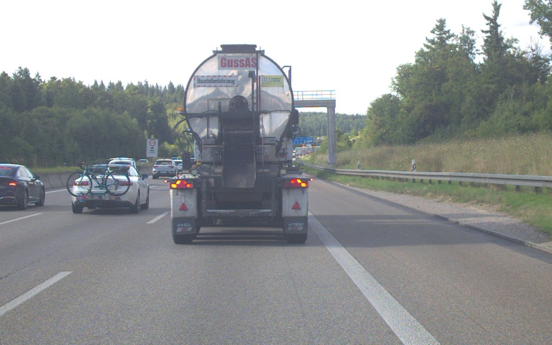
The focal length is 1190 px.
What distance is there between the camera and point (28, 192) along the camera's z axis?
34434 millimetres

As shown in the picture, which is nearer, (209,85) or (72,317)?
(72,317)

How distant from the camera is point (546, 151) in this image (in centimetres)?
4739

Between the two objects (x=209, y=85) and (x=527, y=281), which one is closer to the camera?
(x=527, y=281)

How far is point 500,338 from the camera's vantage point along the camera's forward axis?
10062 mm

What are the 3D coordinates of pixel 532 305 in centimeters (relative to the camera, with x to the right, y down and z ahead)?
(270, 139, 1250)

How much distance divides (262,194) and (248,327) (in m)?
9.80

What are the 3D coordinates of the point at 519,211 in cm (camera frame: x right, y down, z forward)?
(640, 102, 3123)

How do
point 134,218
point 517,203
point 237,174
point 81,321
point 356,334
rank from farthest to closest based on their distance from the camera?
point 517,203 > point 134,218 > point 237,174 > point 81,321 > point 356,334

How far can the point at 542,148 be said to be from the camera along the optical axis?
167ft

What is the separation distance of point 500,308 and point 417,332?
6.38 feet

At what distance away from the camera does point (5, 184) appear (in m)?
33.7

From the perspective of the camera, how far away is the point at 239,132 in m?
21.0

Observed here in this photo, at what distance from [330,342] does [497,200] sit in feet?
85.6

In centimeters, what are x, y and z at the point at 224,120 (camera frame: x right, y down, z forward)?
(-91, -92, 2118)

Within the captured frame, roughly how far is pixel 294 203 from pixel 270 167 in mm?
761

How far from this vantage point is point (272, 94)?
69.3ft

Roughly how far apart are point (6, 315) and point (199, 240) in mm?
9246

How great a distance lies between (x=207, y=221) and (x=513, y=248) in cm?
536

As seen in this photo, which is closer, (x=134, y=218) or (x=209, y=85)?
(x=209, y=85)

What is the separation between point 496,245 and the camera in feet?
68.4

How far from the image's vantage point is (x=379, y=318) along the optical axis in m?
11.4

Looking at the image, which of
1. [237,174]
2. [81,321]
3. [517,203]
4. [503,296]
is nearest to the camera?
[81,321]
